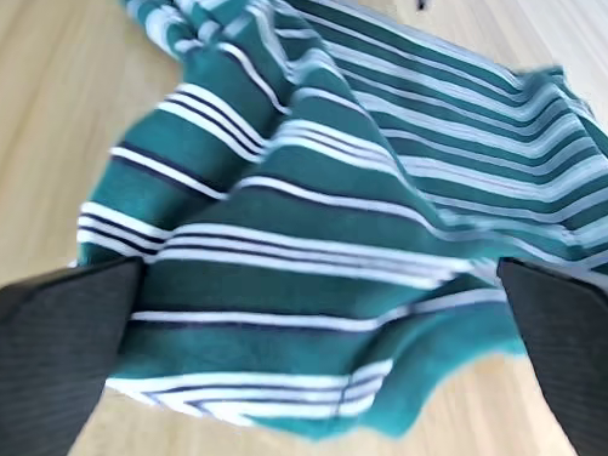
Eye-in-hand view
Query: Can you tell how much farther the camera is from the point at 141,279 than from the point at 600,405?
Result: about 2.9 centimeters
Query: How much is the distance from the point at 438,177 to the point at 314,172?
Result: about 9.5 centimeters
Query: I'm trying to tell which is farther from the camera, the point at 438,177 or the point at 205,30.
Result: the point at 438,177
